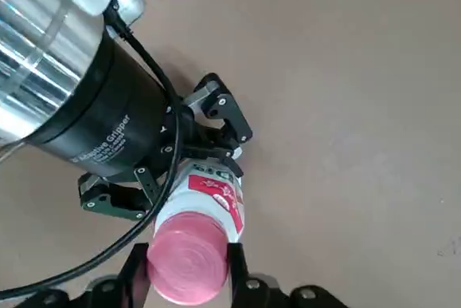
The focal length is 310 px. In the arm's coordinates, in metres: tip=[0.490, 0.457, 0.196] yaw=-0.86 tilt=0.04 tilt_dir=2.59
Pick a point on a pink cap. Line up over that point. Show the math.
Pink cap: at (187, 253)
Spot straight below the gripper: (190, 255)
Error right in the picture ~ 0.000 m
Error up in the picture ~ 0.009 m
Picture right, in the arm's axes = (cos(yaw), sin(yaw)) = (cos(-0.86), sin(-0.86)) = (0.652, -0.758)
Picture up, in the arm's axes = (-sin(yaw), cos(yaw)) = (0.758, 0.652)
Move = error right * picture right + error up * picture up = 0.000 * (0.652, -0.758) + 0.009 * (0.758, 0.652) = (0.007, 0.006) m
Goal = tip + move = (0.490, 0.457) + (0.007, 0.006) = (0.497, 0.463) m
Length of the move = sqrt(0.007**2 + 0.006**2) = 0.009 m
Lined up to begin with (within 0.02 m)? 0.009 < 0.02, so yes
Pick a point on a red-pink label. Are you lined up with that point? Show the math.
Red-pink label: at (219, 190)
Spot straight below the gripper: (190, 255)
Error right in the picture ~ 0.014 m
Error up in the picture ~ 0.024 m
Picture right, in the arm's axes = (cos(yaw), sin(yaw)) = (cos(-0.86), sin(-0.86)) = (0.652, -0.758)
Picture up, in the arm's axes = (-sin(yaw), cos(yaw)) = (0.758, 0.652)
Move = error right * picture right + error up * picture up = 0.014 * (0.652, -0.758) + 0.024 * (0.758, 0.652) = (0.027, 0.005) m
Goal = tip + move = (0.490, 0.457) + (0.027, 0.005) = (0.517, 0.462) m
Length of the move = sqrt(0.027**2 + 0.005**2) = 0.027 m
Lined up (within 0.02 m)? 0.027 >= 0.02, so no
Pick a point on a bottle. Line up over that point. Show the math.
Bottle: at (201, 218)
Spot straight below the gripper: (190, 255)
Error right in the picture ~ 0.006 m
Error up in the picture ~ 0.020 m
Picture right, in the arm's axes = (cos(yaw), sin(yaw)) = (cos(-0.86), sin(-0.86)) = (0.652, -0.758)
Picture up, in the arm's axes = (-sin(yaw), cos(yaw)) = (0.758, 0.652)
Move = error right * picture right + error up * picture up = 0.006 * (0.652, -0.758) + 0.020 * (0.758, 0.652) = (0.019, 0.008) m
Goal = tip + move = (0.490, 0.457) + (0.019, 0.008) = (0.509, 0.465) m
Length of the move = sqrt(0.019**2 + 0.008**2) = 0.021 m
Lined up to begin with (within 0.02 m)? 0.021 >= 0.02, so no
